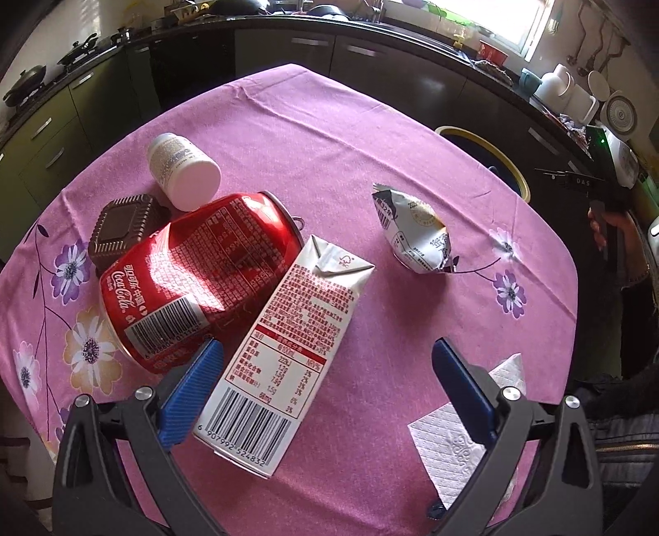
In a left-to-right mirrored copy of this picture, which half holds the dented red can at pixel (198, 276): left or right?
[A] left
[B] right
B
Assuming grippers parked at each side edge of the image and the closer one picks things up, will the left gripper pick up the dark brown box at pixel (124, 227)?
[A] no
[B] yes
B
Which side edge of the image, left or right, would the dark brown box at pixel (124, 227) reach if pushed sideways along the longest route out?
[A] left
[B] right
B
